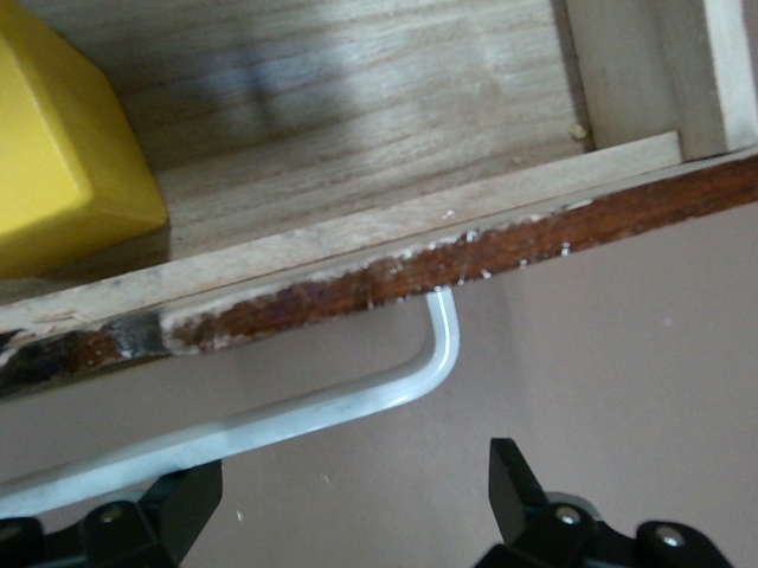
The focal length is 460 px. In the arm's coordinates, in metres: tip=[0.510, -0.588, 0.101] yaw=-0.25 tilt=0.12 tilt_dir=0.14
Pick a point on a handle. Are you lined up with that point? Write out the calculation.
Handle: at (62, 485)
Going straight down, the gripper lands at: (345, 386)
Gap right in the picture ≈ -0.079 m
Gap up in the picture ≈ 0.014 m (as if seen from straight overhead; perspective puts the point's pixel below the landing spot)
Picture right, in the arm's axes = (cos(yaw), sin(yaw)) = (cos(-0.25), sin(-0.25)) = (0.969, -0.247)
Picture up, in the arm's axes = (-sin(yaw), cos(yaw)) = (0.247, 0.969)
Move = gap right * picture right + gap up * picture up = -0.079 * (0.969, -0.247) + 0.014 * (0.247, 0.969) = (-0.073, 0.033) m
Goal = tip + move = (0.510, -0.588) + (-0.073, 0.033) = (0.437, -0.555) m
Length of the move = sqrt((-0.073)^2 + 0.033^2) = 0.080 m
Lined up (within 0.02 m)? 0.080 >= 0.02, so no
